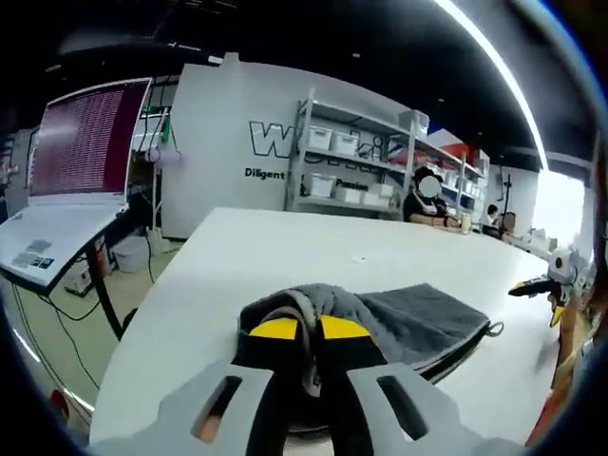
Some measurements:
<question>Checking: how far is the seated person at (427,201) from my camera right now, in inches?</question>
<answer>About 63.9 inches from the camera.</answer>
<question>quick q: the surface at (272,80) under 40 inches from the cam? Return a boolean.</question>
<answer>false</answer>
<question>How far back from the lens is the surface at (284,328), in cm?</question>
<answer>Approximately 9.1 centimetres.</answer>
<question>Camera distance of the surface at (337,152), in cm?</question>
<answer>I'd say 215.0 centimetres.</answer>
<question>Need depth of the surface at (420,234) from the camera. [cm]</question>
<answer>The depth is 97.6 centimetres.</answer>
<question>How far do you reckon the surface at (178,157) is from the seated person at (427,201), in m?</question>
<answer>It's about 2.571 metres.</answer>
